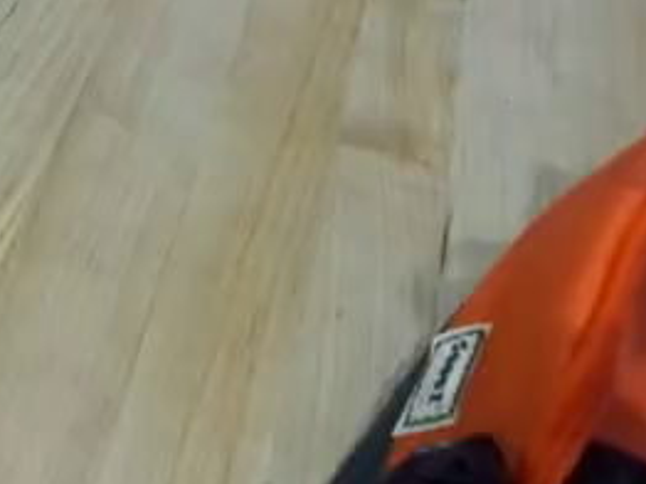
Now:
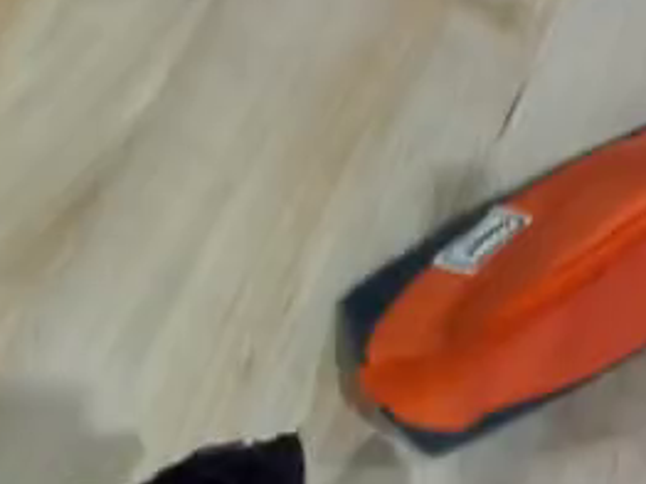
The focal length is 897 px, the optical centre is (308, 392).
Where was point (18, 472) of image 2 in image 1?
out of view
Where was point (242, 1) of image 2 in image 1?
[76, 187]
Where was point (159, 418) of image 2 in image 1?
out of view
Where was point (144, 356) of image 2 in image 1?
out of view
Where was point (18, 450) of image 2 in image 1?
out of view
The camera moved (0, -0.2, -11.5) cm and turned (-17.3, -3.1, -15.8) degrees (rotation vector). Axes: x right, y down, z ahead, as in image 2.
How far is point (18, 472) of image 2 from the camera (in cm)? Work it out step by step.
Match in image 1: out of view, so can't triangulate
Estimated depth ≈ 31.5 cm
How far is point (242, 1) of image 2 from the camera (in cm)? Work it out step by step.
Match in image 1: (76, 187)
Lens distortion: small
Without the rotation = (76, 187) rotated by (17.3, 3.1, 15.8) degrees = (211, -181)
Parallax in y = -181 - 1 = -182 px
Pixels from centre = -181 - 392 = -573 px
Depth = (focal length · move down - pixels from centre · move ahead) / parallax = (897 · (-0.2) - (-573) · (-11.5)) / (-182) = (-179.4 - 6589.5) / (-182) = -6768.9 / (-182) = 37.2 cm
